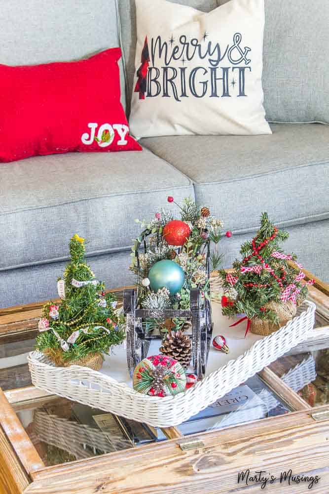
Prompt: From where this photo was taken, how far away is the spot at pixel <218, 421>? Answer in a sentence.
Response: The camera is 174 centimetres from the spot at pixel <218, 421>.

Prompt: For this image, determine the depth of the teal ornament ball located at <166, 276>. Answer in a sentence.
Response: It's about 185 centimetres away.

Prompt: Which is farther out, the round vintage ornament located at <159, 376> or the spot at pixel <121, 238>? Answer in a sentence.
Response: The farther one is the spot at pixel <121, 238>.

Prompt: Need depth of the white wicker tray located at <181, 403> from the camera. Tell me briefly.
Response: 172 centimetres or so.

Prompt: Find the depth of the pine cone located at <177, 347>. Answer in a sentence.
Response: The pine cone located at <177, 347> sits about 183 centimetres away.

